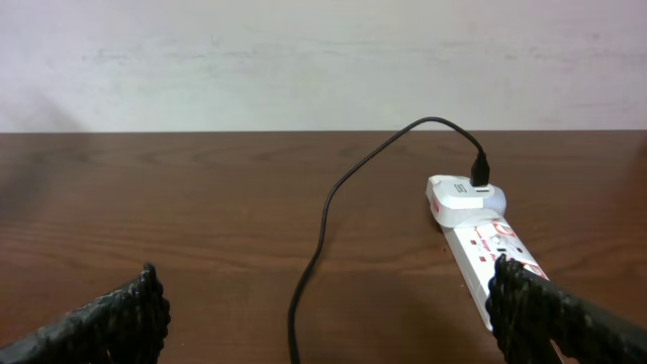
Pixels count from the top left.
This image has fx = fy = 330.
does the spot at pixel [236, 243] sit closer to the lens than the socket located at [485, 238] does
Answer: No.
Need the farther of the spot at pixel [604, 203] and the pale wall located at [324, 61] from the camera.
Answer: The pale wall located at [324, 61].
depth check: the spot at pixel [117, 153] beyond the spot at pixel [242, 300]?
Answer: Yes.
